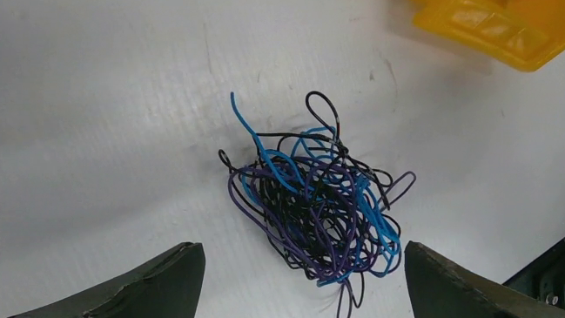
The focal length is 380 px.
(1) Would moving the gripper 22cm in its pointing direction leave it still before the yellow bin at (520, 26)?
1) Yes
2) No
Solution: 2) No
(2) How far apart sideways are the gripper tips and the yellow bin, and in what direction?
1) right: 13.5cm
2) left: 13.5cm
Solution: 1) right: 13.5cm
